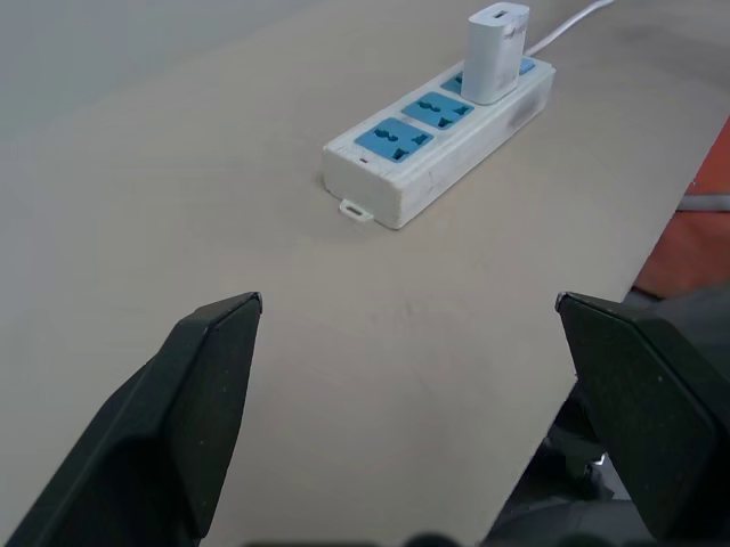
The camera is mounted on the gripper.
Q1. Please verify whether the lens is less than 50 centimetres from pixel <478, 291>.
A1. Yes.

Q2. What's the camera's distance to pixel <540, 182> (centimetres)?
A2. 27.8 centimetres.

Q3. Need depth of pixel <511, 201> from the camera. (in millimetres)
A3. 268 millimetres.

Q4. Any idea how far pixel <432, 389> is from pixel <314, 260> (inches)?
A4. 3.8 inches.

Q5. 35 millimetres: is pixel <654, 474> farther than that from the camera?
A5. Yes.

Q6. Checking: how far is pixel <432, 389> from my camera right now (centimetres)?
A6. 19.1 centimetres.

